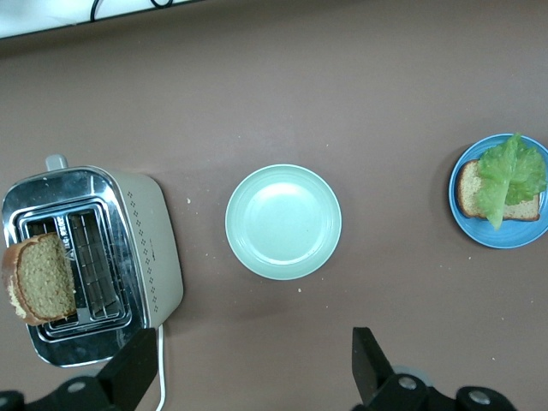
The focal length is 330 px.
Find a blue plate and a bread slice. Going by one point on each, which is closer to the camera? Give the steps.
Blue plate: pixel (282, 222), depth ≈ 58.3 cm
Bread slice: pixel (37, 273), depth ≈ 38.9 cm
Compare the depths: 38.9 < 58.3
Closer to the camera: bread slice
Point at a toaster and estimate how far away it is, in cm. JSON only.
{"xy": [109, 217], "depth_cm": 40.7}
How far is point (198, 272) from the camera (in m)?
0.593
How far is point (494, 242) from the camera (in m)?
0.574
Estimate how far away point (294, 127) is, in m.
0.582
